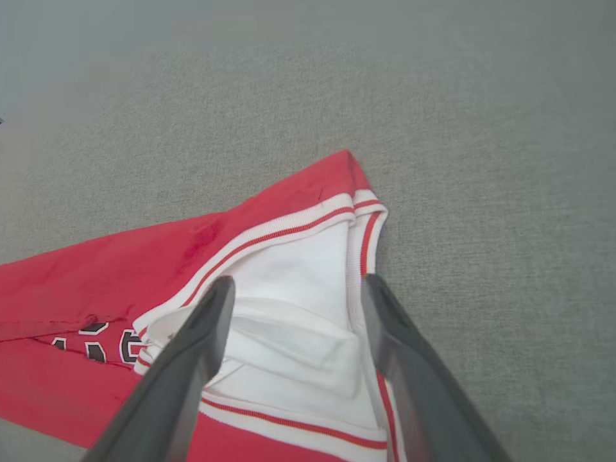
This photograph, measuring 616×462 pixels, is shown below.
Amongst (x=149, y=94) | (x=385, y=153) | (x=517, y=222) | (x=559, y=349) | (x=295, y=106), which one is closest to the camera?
(x=559, y=349)

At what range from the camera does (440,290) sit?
0.16 meters

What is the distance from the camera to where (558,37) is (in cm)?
18.2

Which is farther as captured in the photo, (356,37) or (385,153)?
(356,37)

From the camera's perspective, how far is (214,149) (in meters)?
0.24

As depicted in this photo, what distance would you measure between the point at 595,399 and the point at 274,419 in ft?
0.46

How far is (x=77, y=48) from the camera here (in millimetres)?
671

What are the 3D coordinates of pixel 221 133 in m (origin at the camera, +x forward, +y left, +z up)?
(0.245, 0.067, 0.076)

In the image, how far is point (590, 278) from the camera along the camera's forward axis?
138mm

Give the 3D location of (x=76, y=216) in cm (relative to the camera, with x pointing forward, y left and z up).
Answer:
(28.3, 21.5, 1.3)

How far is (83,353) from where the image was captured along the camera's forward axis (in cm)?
23.3

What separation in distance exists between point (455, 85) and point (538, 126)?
0.05 meters

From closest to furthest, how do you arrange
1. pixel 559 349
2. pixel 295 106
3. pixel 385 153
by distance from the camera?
pixel 559 349 → pixel 385 153 → pixel 295 106

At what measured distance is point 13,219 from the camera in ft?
1.10

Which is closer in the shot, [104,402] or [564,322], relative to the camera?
[564,322]

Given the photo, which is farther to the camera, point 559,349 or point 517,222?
point 517,222

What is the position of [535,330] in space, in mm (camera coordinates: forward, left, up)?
(139, -97, -42)

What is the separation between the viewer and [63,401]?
227mm

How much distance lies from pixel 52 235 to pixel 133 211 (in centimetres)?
11.1

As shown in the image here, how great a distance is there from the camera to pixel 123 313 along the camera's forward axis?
21.3cm

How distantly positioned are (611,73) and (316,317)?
0.650 ft

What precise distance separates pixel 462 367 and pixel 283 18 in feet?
0.97

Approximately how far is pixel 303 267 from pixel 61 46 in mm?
862
